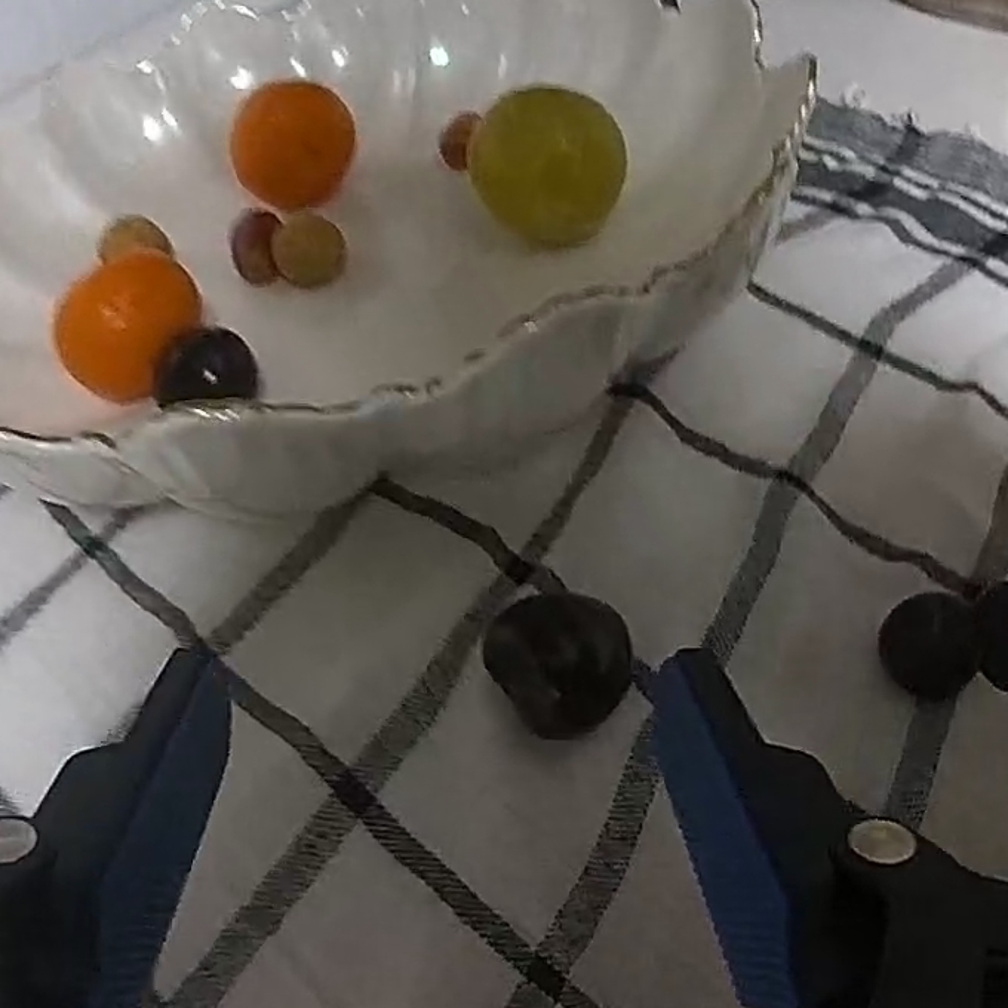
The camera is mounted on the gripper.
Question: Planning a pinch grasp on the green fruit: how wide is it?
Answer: 0.047 m

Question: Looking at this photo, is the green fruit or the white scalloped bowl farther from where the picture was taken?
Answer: The white scalloped bowl

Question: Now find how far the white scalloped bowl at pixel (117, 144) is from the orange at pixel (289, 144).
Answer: 0.080 m

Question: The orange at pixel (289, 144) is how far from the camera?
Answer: 0.304 m

